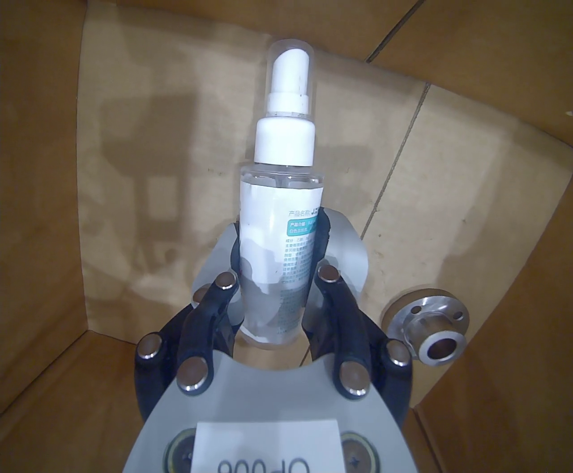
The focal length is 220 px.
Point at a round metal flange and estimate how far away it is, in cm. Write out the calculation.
Location: (429, 329)
Edge pixels: (398, 296), (462, 352)
Size in pixels = √((462 − 398)² + (352 − 296)²) = 85 px
Physical size ≈ 5.2 cm
Depth = focal length × physical size / size in pixels = 220 × 5.2 / 85 = 13.5 cm
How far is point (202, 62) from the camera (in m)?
0.100
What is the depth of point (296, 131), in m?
0.087
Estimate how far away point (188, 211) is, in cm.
12.8
